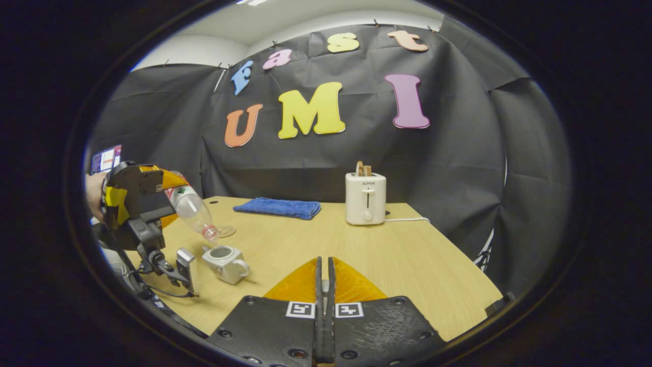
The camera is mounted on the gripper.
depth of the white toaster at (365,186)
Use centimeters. 44 cm or so.
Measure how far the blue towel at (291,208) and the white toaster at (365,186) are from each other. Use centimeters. They're about 31 cm apart.
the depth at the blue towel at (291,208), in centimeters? Maybe 60 cm.
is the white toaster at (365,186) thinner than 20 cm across yes
